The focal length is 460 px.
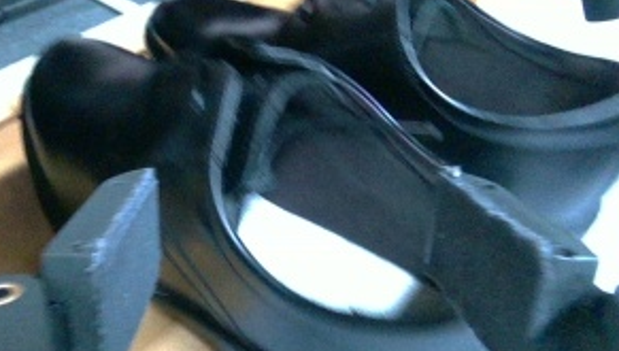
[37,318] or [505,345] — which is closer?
[37,318]

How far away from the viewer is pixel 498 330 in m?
0.08

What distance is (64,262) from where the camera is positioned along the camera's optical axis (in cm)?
6.3

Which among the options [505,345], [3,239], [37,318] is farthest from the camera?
[3,239]

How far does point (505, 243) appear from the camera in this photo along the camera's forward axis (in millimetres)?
78

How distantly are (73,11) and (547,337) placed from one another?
2.16 metres

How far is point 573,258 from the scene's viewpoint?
7.1 cm

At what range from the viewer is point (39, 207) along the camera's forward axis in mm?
237

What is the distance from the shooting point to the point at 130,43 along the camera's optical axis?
355mm

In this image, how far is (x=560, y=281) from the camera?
7.1cm

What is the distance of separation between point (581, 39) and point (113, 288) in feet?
1.40

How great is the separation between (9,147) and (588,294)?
299mm

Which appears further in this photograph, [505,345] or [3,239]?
[3,239]

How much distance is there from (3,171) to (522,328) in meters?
0.28

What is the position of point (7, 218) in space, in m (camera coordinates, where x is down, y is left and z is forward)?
(0.023, 0.162, 0.231)

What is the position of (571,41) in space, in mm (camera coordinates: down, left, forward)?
(-107, -207, 393)

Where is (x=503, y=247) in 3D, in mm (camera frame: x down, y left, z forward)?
(12, -31, 79)

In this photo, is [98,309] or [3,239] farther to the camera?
[3,239]

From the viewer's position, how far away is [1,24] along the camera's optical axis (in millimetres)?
1738

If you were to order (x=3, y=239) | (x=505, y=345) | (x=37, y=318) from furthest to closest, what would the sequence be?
(x=3, y=239)
(x=505, y=345)
(x=37, y=318)

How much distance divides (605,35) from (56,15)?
1993 mm

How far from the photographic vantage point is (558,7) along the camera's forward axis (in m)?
0.42

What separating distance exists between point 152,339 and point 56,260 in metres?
0.14
